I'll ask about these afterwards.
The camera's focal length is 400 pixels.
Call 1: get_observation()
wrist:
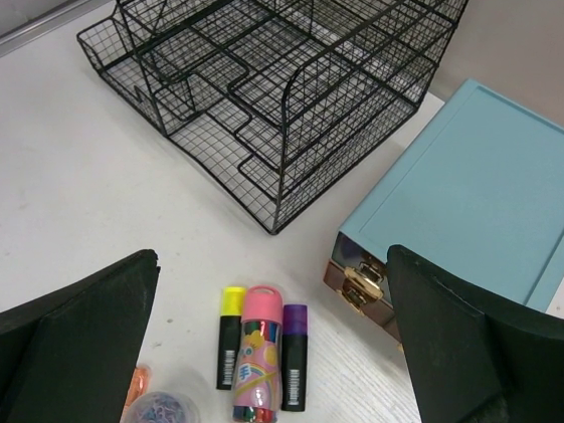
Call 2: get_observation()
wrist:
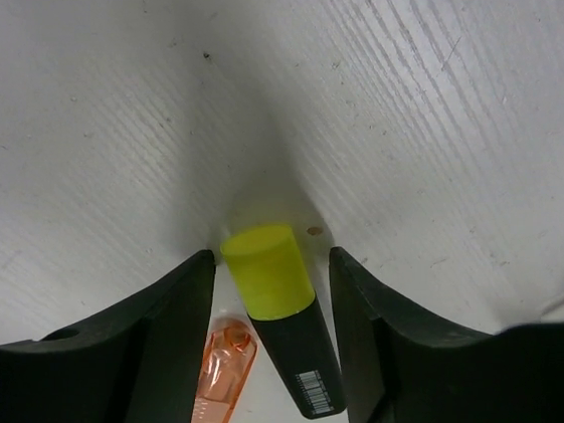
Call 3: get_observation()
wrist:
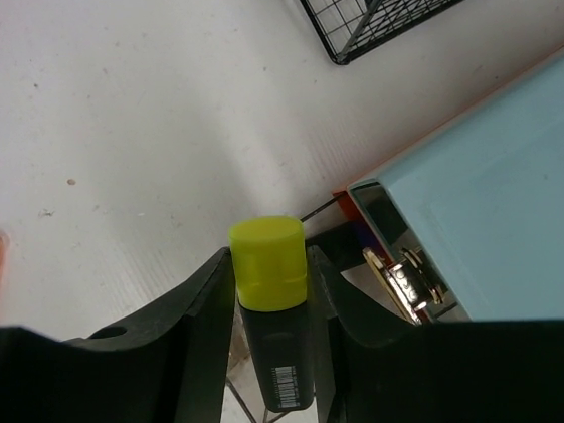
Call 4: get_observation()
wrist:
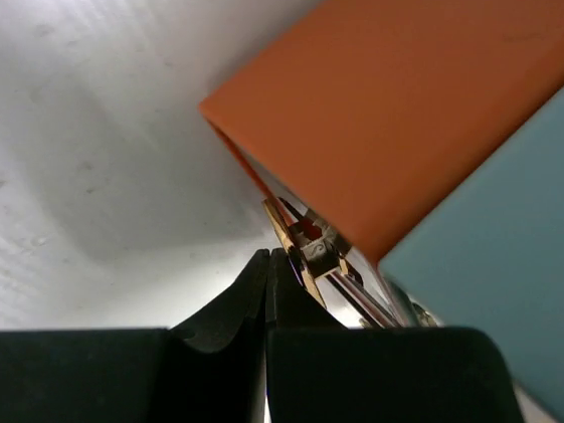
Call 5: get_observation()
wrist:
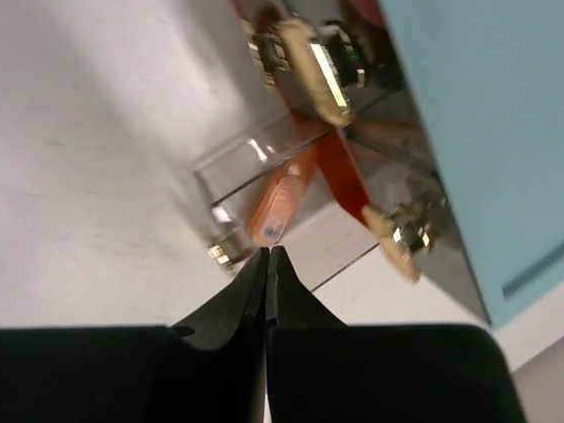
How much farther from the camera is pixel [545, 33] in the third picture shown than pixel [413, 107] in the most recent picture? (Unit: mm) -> 145
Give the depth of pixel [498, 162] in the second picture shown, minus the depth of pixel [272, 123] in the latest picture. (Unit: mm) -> -117
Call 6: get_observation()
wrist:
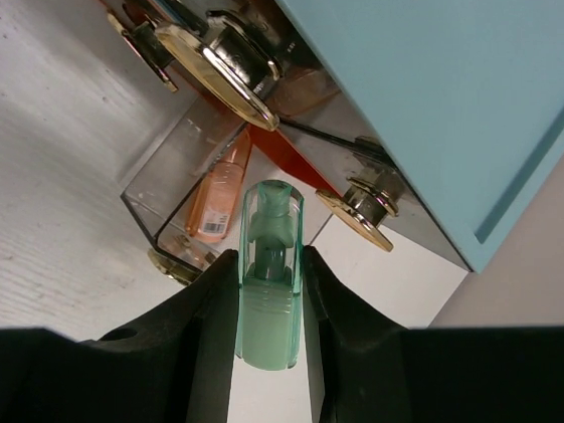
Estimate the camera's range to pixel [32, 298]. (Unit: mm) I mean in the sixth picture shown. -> 212
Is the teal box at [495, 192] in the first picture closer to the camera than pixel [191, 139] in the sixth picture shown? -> No
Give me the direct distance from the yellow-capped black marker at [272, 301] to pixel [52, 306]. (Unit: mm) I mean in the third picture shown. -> 201
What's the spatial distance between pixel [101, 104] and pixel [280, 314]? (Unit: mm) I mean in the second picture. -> 89
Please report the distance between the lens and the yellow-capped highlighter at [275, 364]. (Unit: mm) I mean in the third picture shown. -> 155
